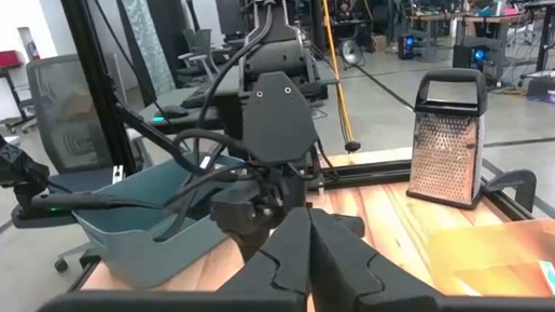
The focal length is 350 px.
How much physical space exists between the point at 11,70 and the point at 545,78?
715.2 centimetres

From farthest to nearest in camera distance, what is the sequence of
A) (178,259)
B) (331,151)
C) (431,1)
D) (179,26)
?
(431,1) → (179,26) → (331,151) → (178,259)

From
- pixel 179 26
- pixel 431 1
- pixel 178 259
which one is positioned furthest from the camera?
pixel 431 1

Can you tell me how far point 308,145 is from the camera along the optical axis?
0.294 meters

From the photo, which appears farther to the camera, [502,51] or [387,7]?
[387,7]

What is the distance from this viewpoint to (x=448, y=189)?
653 mm

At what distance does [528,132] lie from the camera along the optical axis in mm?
3102

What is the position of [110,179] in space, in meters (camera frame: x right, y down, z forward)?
(-0.853, 0.122, 1.778)

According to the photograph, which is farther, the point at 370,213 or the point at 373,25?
the point at 373,25

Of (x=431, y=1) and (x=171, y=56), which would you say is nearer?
(x=171, y=56)

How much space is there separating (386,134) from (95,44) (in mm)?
3142

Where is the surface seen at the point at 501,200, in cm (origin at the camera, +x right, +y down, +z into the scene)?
(40.7, 8.0, 62.6)

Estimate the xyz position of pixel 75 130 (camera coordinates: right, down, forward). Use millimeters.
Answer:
(-1106, -141, 1912)

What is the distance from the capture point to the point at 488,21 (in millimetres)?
4471

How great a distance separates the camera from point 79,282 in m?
0.571

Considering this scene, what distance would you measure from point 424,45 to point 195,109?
6042 mm

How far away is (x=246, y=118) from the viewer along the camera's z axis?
297 millimetres

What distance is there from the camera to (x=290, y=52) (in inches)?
14.71

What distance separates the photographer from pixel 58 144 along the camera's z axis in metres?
1.915

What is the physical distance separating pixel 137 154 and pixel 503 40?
5120 millimetres

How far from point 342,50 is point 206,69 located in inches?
112.01

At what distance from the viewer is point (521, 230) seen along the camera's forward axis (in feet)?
1.575

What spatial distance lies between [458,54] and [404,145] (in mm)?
2787
